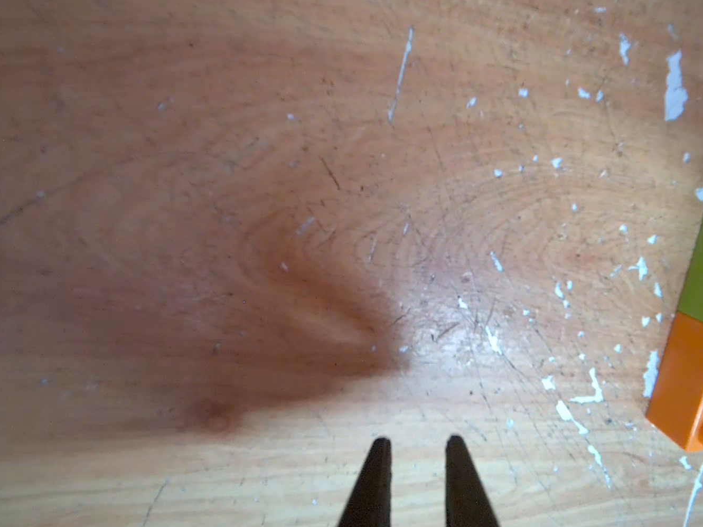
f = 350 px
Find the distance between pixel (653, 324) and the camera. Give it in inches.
4.8 in
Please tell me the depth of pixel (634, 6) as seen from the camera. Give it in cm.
9.1 cm
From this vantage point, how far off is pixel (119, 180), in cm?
9.4 cm
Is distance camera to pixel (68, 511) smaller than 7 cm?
no
